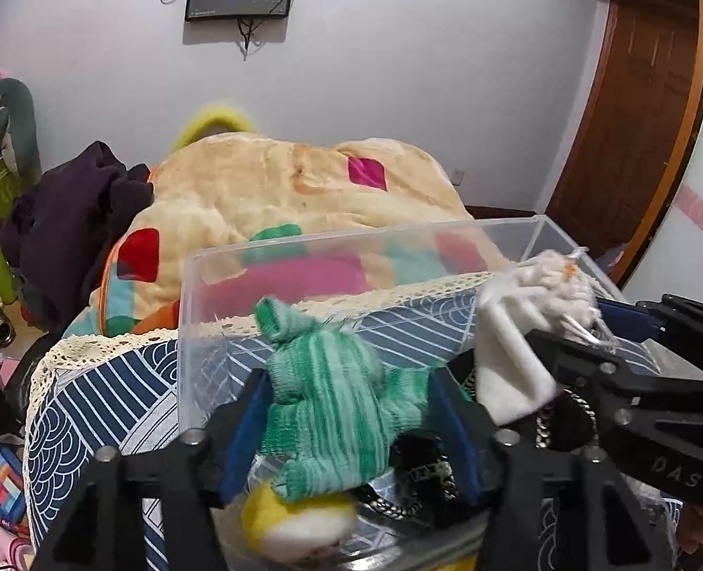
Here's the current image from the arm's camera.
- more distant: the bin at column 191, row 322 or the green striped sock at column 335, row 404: the bin
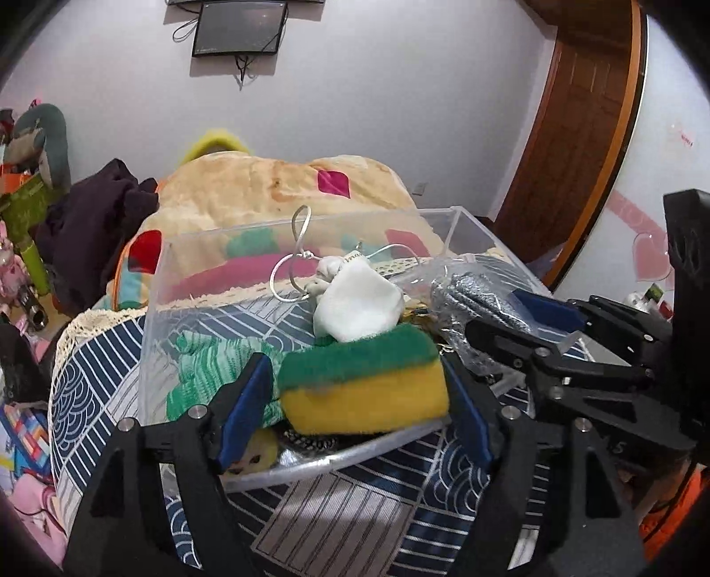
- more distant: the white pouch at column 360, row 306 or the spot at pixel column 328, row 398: the white pouch at column 360, row 306
